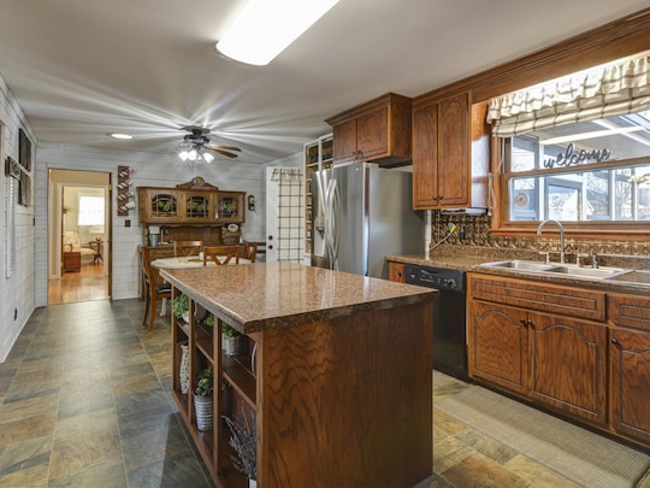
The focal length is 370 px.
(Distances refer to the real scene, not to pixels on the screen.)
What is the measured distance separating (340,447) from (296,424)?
0.22m

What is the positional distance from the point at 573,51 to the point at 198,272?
8.71 feet

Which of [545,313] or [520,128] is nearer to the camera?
[545,313]

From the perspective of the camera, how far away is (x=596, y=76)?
241cm

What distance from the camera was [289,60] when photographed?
2563 millimetres

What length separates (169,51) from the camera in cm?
243

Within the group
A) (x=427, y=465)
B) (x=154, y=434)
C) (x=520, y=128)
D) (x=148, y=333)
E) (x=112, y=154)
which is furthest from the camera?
(x=112, y=154)

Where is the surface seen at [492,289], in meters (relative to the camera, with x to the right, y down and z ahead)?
(1.09, 0.30, 2.44)

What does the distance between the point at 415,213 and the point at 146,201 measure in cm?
404

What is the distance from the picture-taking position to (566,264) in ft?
8.52

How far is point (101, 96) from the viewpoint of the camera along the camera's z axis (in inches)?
127

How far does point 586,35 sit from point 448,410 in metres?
2.39

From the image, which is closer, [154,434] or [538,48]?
[154,434]

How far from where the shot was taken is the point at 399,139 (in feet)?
10.8

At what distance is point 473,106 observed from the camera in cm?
295

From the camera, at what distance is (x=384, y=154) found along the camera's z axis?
3.31m

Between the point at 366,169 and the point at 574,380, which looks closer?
the point at 574,380

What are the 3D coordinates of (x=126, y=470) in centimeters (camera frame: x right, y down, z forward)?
(-93, 106, 173)

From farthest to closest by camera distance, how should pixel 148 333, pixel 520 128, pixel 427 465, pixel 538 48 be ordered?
pixel 148 333
pixel 520 128
pixel 538 48
pixel 427 465

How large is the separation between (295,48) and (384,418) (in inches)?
86.4

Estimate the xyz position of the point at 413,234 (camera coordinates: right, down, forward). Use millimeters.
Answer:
(828, -90, 3502)

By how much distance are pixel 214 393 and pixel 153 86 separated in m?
2.57

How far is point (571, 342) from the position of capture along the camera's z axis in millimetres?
2085
